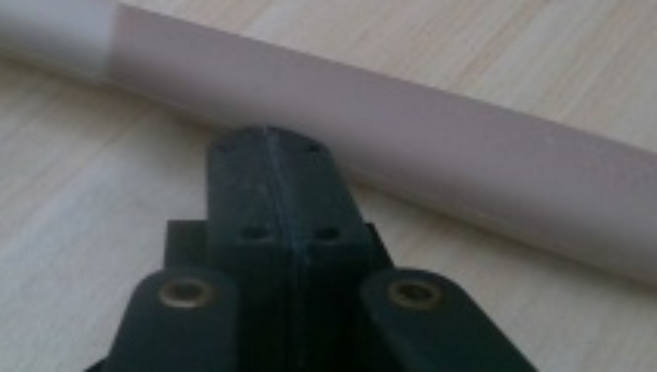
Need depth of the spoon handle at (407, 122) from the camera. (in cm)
about 10.0 cm

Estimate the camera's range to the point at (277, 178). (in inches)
about 3.4 in

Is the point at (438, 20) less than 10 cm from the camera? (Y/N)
N

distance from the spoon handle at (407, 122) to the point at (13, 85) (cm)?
about 6.8 cm

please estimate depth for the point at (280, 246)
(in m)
about 0.076 m

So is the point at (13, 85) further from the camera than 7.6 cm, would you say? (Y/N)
Y

